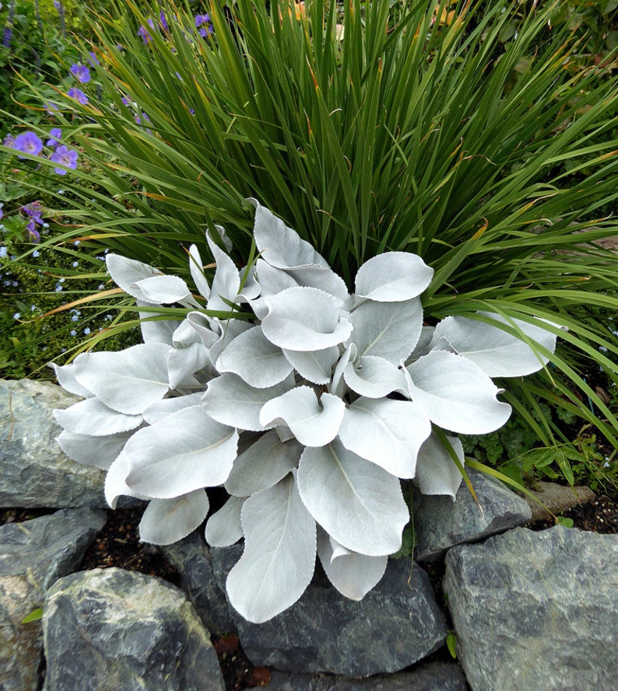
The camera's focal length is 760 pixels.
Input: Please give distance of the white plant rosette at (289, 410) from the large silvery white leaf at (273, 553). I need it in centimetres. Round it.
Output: 16 centimeters
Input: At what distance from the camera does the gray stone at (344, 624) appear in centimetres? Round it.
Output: 86 centimeters
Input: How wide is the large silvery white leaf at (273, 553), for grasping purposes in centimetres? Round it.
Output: 8 centimeters
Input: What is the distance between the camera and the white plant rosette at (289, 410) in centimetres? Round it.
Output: 81 centimeters
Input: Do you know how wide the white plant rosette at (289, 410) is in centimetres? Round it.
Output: 57 centimeters
